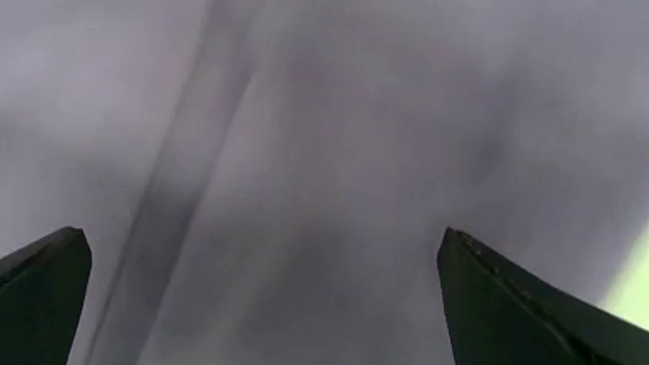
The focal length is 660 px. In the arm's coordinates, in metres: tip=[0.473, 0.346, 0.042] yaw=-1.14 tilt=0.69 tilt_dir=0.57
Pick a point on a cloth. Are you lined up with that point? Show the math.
Cloth: at (262, 24)
Spot straight below the gripper: (276, 217)
Gap right in the image ≈ -0.003 m
Gap up in the image ≈ 0.050 m
Image right, in the arm's axes = (cos(yaw), sin(yaw)) = (cos(-1.14), sin(-1.14)) = (0.418, -0.909)
Image up, in the arm's axes = (-sin(yaw), cos(yaw)) = (0.909, 0.418)
Move = gap right × image right + gap up × image up = -0.003 × (0.418, -0.909) + 0.050 × (0.909, 0.418) = (0.044, 0.024) m
Target = tip + move = (0.473, 0.346) + (0.044, 0.024) = (0.517, 0.370) m
Length of the move = √(0.044² + 0.024²) = 0.050 m
Lined up (within 0.02 m)? 0.050 ≥ 0.02, so no
